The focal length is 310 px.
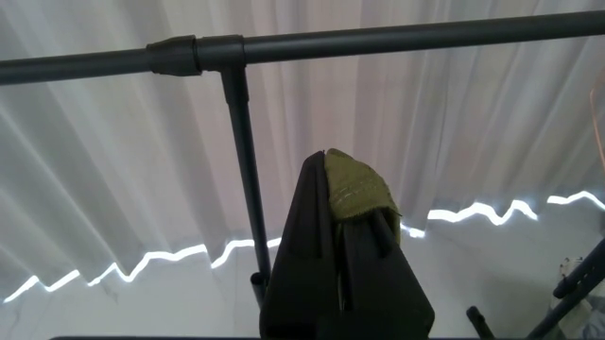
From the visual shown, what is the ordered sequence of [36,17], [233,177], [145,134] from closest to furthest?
[36,17]
[145,134]
[233,177]

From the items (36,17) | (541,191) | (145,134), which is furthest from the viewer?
(541,191)

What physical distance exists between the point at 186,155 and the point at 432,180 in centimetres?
97.6

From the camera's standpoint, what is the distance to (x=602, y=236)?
54.48 inches

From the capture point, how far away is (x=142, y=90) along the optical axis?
2.936 ft

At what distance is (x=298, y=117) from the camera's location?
3.452 ft

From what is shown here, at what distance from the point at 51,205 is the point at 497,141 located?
1.728 meters

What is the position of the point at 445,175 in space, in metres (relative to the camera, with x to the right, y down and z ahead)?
(0.632, 0.010, 1.326)

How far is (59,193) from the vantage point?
1.074 meters

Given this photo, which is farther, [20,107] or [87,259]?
[87,259]

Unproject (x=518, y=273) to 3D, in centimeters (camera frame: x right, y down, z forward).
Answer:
(92.0, 42.3, 128.1)

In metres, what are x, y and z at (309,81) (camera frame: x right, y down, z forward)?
(0.031, -0.296, 0.995)

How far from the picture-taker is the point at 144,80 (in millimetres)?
869

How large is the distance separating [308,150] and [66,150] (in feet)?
2.669

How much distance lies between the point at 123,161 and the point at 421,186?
1167 mm

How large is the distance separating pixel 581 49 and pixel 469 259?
87.4cm

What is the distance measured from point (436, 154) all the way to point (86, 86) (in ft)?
3.962

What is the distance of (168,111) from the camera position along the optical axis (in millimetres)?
962

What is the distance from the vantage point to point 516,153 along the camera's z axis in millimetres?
1288

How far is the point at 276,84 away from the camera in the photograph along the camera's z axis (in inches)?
38.45

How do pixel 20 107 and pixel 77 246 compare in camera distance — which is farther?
pixel 77 246

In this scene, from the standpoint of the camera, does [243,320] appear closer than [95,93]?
No

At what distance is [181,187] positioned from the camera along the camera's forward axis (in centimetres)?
111.9
